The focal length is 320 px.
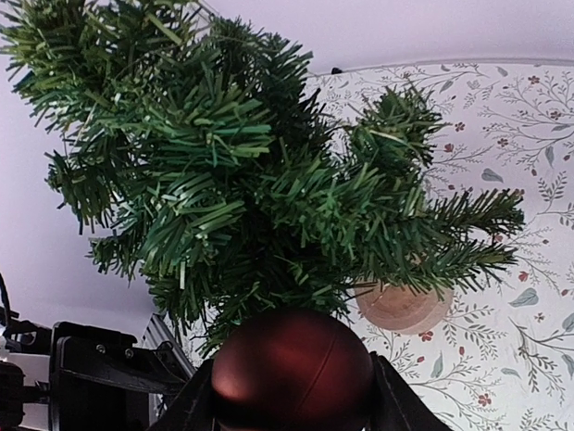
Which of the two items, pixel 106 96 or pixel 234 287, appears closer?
pixel 106 96

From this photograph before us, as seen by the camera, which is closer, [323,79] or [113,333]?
[113,333]

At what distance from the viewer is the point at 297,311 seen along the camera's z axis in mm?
82

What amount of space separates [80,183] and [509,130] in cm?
46.2

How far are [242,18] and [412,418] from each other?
80.1 centimetres

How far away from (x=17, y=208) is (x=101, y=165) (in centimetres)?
62.0

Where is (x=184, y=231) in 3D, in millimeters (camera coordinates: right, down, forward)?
(-39, 6, 117)

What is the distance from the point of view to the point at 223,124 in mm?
103

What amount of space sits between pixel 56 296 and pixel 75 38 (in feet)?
2.391

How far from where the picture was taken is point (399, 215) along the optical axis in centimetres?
12.4

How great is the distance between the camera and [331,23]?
0.555m

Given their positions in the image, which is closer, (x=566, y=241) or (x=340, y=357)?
(x=340, y=357)

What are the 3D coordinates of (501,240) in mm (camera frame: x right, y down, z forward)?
(246, 30, 305)

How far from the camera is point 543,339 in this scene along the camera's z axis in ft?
0.749

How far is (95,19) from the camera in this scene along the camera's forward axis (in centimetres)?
9.4

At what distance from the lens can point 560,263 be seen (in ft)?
0.803

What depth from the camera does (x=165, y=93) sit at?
4.19 inches
